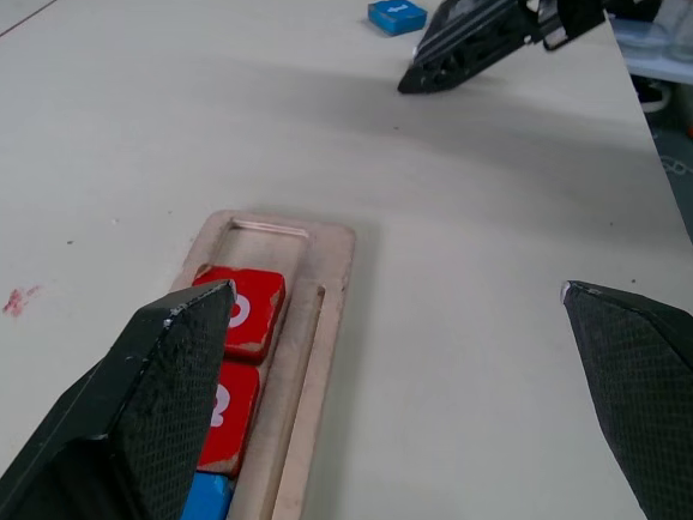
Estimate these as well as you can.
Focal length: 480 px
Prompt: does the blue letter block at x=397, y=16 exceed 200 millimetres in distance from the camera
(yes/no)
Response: yes

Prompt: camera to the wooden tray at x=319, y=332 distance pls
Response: 15.4 centimetres from the camera.

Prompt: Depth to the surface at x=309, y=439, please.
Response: It's about 13.3 centimetres away.

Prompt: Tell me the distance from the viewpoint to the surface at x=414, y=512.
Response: 12.4 centimetres.

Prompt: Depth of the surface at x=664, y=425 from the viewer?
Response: Approximately 6.8 centimetres.

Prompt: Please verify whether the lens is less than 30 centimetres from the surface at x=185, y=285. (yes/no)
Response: yes

